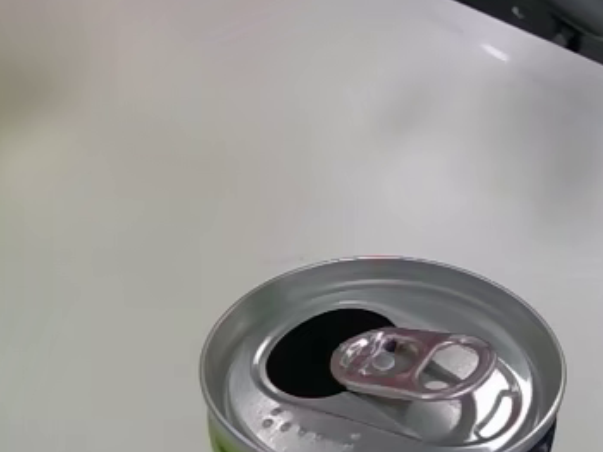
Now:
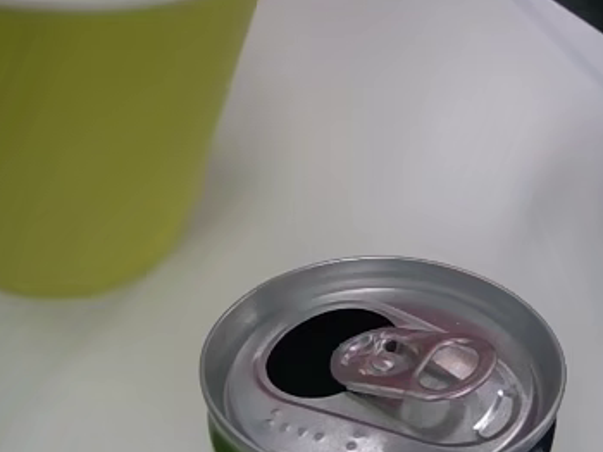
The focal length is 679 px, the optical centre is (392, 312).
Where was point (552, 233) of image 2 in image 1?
[421, 141]
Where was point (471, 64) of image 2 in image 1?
[318, 17]
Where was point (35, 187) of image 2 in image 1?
out of view
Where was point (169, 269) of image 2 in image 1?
out of view
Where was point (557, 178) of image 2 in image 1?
[421, 100]
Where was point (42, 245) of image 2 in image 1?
out of view
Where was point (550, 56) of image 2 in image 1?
[402, 14]
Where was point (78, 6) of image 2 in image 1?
out of view
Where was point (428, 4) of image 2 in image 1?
out of view
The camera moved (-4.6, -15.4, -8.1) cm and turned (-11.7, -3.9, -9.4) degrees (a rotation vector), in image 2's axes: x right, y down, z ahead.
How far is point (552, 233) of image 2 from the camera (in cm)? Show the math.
Same point in image 1: (421, 141)
Lens distortion: small
Corrected for the turn = (421, 141) rotated by (11.7, 3.9, 9.4) degrees = (513, -6)
Shift in y = -6 - 233 = -239 px
Pixels from centre = -6 - 312 = -318 px
Depth = (focal length * move down - pixels from centre * move ahead) / shift = (679 * (-15.4) - (-318) * (-8.1)) / (-239) = (-10456.6 - 2575.8) / (-239) = -13032.4 / (-239) = 54.5 cm
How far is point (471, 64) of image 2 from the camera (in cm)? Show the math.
Same point in image 1: (318, 17)
Lens distortion: small
Corrected for the turn = (318, 17) rotated by (11.7, 3.9, 9.4) degrees = (425, -171)
Shift in y = -171 - 64 = -235 px
Pixels from centre = -171 - 312 = -483 px
Depth = (focal length * move down - pixels from centre * move ahead) / shift = (679 * (-15.4) - (-483) * (-8.1)) / (-235) = (-10456.6 - 3912.3) / (-235) = -14368.9 / (-235) = 61.1 cm
